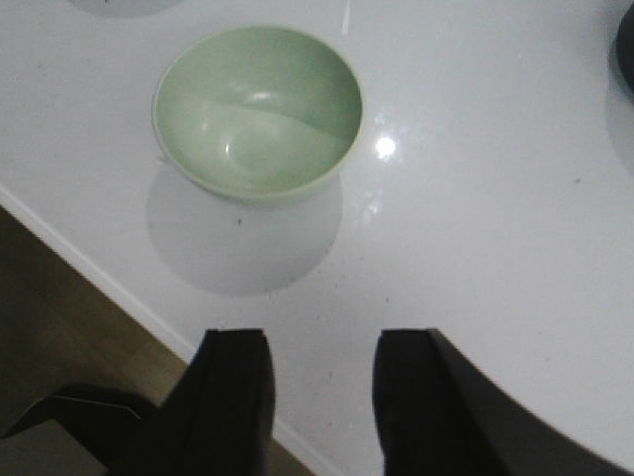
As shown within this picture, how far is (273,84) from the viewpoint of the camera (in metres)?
0.384

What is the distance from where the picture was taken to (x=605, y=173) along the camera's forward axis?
392mm

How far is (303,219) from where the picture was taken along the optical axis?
1.212ft

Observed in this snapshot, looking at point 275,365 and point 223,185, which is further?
point 223,185

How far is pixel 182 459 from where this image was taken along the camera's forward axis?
0.076 metres

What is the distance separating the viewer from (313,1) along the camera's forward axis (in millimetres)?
445

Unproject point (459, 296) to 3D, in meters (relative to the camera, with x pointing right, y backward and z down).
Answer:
(0.094, -0.353, 0.039)

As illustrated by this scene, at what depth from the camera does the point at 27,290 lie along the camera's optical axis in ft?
3.808

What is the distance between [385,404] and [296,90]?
0.317m

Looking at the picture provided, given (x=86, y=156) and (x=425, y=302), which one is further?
(x=86, y=156)

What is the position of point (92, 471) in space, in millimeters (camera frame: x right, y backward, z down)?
(-348, -836, 360)

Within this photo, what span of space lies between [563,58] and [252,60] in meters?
0.251

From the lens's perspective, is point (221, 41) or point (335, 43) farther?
point (335, 43)

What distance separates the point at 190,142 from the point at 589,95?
30.6 centimetres

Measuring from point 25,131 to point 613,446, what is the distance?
44.3 cm

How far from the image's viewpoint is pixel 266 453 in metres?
0.092

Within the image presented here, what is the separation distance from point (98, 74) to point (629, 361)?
423 mm

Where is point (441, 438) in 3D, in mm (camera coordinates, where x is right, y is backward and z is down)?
(19, -83, 31)

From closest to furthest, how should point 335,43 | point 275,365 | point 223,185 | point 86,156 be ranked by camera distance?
point 275,365 < point 223,185 < point 86,156 < point 335,43

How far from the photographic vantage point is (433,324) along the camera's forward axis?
0.346 metres

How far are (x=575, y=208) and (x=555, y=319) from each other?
8.4 centimetres

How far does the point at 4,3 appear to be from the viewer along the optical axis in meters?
0.433

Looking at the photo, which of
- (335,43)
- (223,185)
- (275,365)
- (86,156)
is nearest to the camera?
(275,365)
